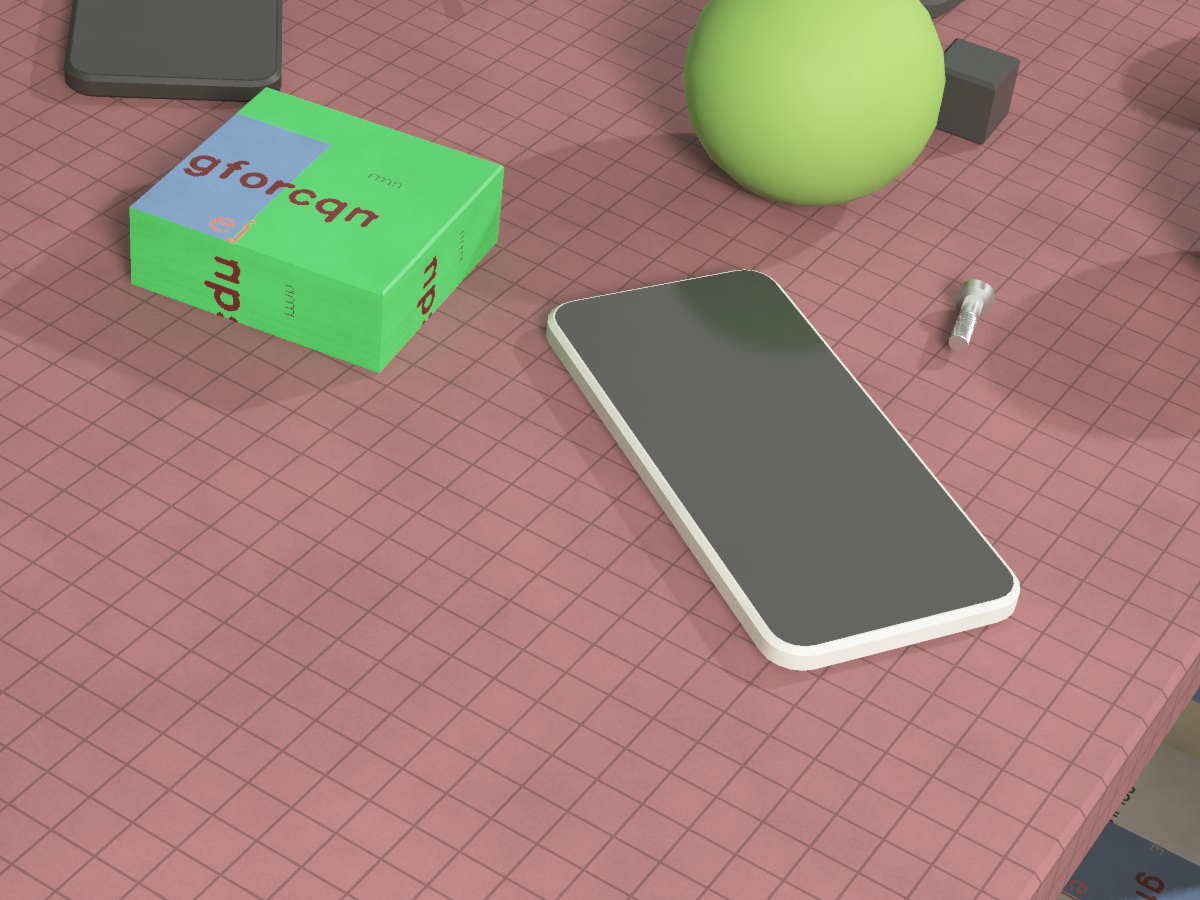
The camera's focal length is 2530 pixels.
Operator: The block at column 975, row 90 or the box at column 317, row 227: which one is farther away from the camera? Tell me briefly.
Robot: The block, I'd say.
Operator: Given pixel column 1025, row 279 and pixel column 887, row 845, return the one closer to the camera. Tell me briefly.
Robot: The closer one is pixel column 887, row 845.
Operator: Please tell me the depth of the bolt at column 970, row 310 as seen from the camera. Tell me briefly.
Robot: It's about 74.8 cm away.
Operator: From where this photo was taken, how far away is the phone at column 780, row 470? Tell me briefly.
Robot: Around 68.2 cm.
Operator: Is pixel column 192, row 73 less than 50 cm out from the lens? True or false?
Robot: false
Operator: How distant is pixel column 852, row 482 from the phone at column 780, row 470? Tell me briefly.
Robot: Around 2.0 cm, point to point.
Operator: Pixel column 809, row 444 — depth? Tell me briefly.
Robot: Maybe 69.1 cm.
